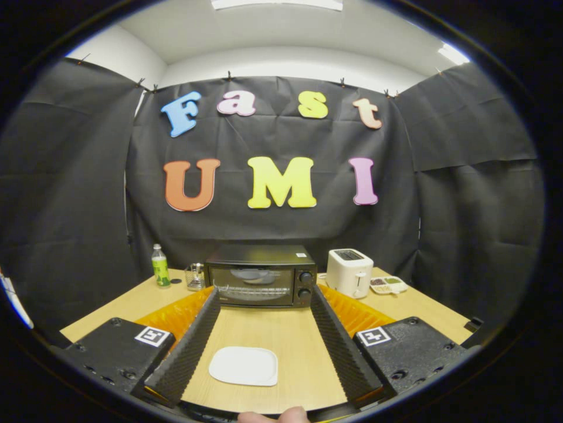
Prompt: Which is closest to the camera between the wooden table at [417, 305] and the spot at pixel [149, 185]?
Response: Between the wooden table at [417, 305] and the spot at pixel [149, 185], the one that comes first in depth is the wooden table at [417, 305].

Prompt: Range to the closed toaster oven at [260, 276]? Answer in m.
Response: From the lens, the closed toaster oven at [260, 276] is about 0.492m away.

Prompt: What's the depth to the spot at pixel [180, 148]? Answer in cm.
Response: The spot at pixel [180, 148] appears at a camera distance of 94.6cm.

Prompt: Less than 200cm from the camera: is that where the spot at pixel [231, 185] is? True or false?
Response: True

